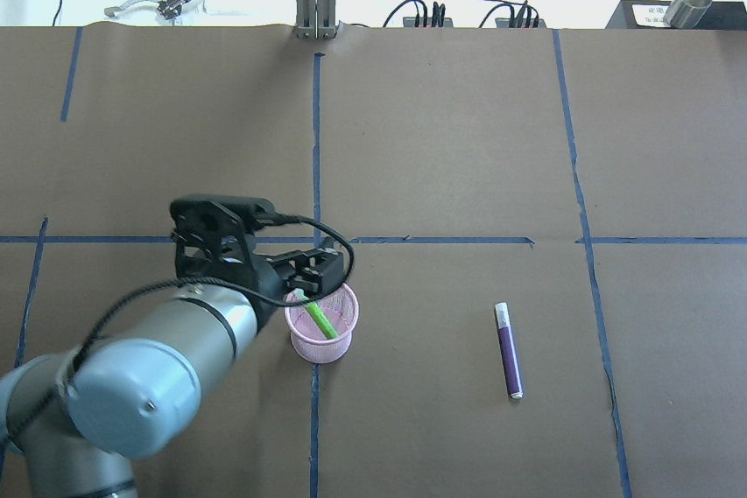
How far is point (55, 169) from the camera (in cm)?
93.5
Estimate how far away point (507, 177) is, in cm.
93.7
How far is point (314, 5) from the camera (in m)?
0.970
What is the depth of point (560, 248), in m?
0.896
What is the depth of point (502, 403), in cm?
81.7
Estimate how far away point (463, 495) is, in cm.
77.1
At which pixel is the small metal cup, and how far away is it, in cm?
(685, 13), 107.8 cm
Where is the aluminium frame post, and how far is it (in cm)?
(315, 17), 99.3 cm
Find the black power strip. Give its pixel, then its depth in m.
(420, 18), 1.131 m
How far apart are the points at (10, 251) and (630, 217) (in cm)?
91.6
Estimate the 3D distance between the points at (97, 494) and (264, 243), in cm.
50.4
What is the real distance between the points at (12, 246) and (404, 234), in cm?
57.1
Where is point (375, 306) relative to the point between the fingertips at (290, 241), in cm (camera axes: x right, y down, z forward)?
10.7, 6.9, 18.5
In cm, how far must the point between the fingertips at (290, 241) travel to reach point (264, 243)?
22.9
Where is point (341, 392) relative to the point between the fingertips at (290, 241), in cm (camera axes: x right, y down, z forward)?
6.0, 18.5, 14.8
